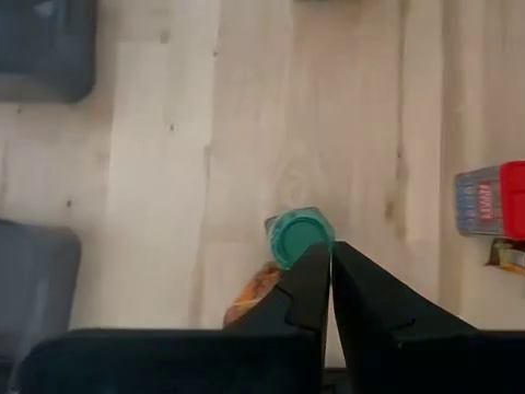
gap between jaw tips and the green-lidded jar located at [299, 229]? Roughly 13.1 cm
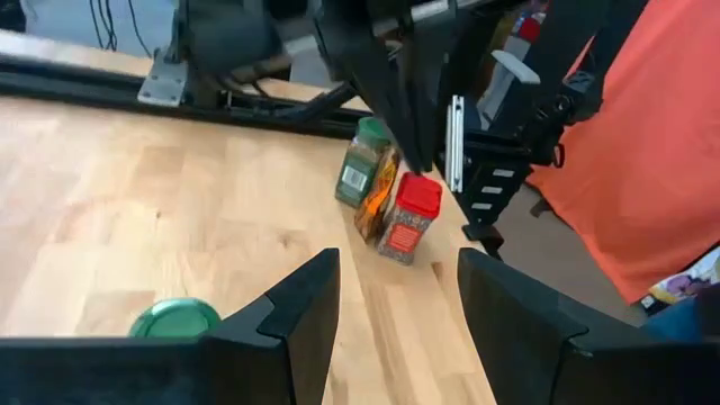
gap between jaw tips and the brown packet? Roughly 30.1 cm
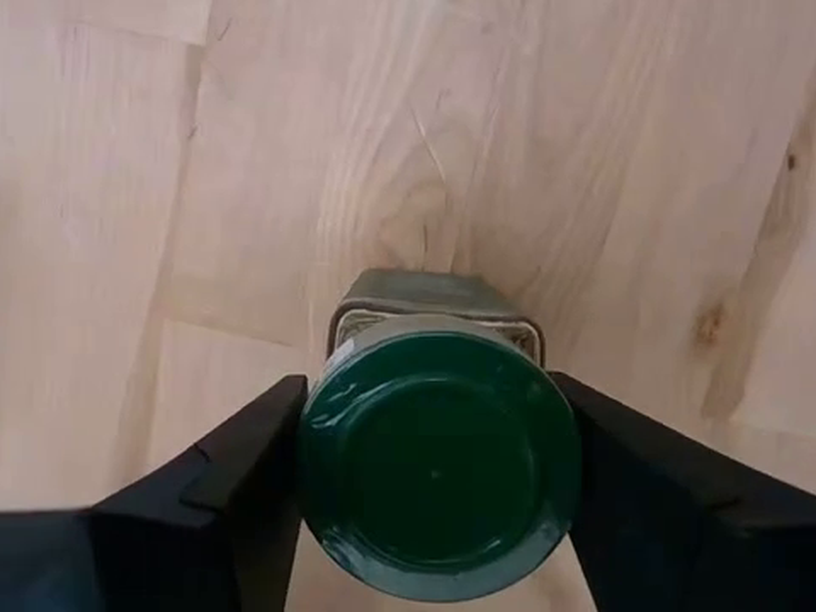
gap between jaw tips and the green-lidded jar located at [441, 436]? Roughly 3.0 cm
